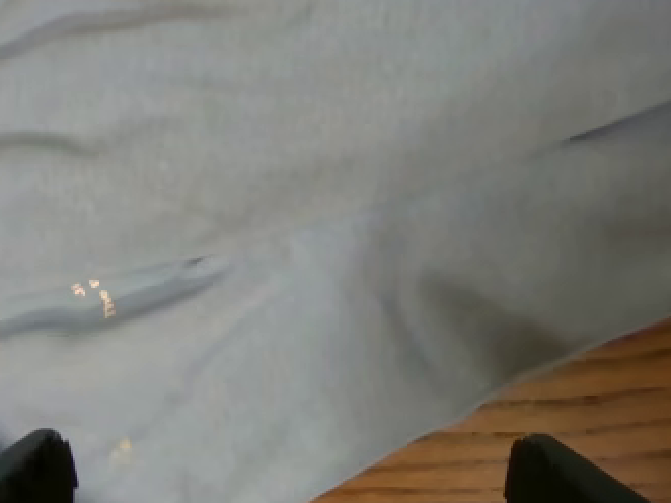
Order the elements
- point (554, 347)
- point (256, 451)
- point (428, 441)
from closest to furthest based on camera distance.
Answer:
1. point (554, 347)
2. point (428, 441)
3. point (256, 451)

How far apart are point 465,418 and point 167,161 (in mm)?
124

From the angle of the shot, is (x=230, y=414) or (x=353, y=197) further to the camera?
(x=230, y=414)

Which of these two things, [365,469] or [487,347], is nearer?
[487,347]

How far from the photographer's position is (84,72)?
217 millimetres

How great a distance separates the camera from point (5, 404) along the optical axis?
0.867ft

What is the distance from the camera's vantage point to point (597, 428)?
0.621ft

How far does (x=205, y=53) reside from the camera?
0.201m

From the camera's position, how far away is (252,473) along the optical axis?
0.769ft

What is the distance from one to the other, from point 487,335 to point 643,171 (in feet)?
0.198

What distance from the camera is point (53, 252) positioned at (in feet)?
0.786

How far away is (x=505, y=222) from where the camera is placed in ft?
0.601

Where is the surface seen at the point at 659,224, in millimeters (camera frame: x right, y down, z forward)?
(81, -7, 171)

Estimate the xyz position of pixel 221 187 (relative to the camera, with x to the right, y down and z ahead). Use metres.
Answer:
(-0.037, -0.021, 0.210)

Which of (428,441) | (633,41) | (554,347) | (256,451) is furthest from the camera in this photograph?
(256,451)

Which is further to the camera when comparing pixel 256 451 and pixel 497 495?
pixel 256 451

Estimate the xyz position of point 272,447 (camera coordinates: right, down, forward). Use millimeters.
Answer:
(-22, 67, 228)

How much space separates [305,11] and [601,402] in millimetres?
137

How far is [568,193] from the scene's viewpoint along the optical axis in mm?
176

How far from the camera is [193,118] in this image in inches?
8.17

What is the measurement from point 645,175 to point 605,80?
0.026m

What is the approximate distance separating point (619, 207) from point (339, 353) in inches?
3.61

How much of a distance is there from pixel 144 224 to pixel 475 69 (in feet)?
0.394
